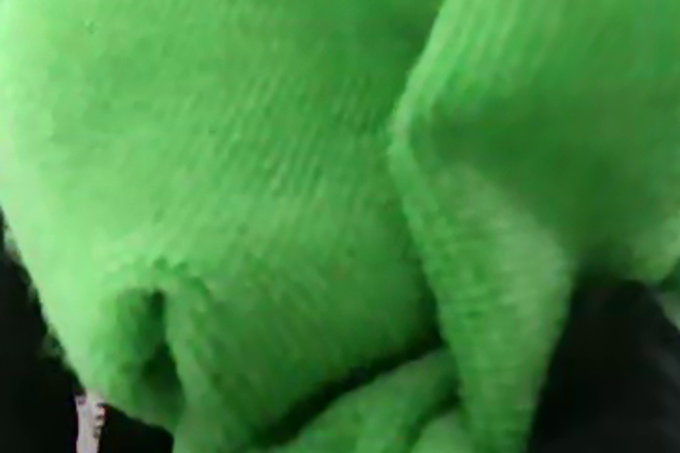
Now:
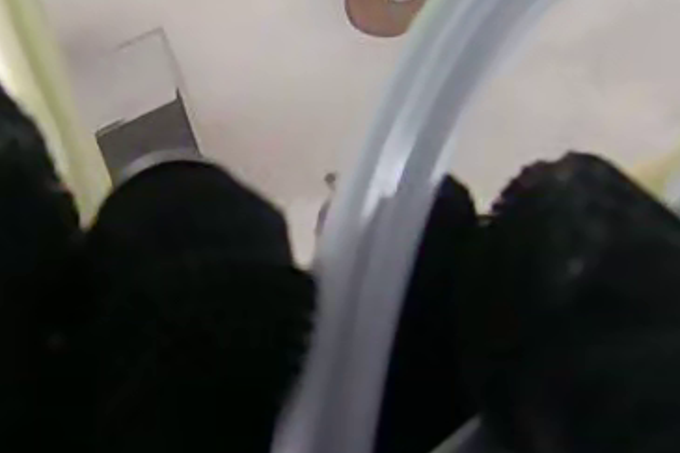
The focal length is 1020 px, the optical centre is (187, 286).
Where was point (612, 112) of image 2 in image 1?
out of view
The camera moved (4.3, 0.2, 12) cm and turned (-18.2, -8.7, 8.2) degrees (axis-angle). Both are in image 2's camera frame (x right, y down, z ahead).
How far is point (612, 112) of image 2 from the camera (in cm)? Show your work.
Same point in image 1: out of view, so can't triangulate
Depth by eye ≈ 54.7 cm
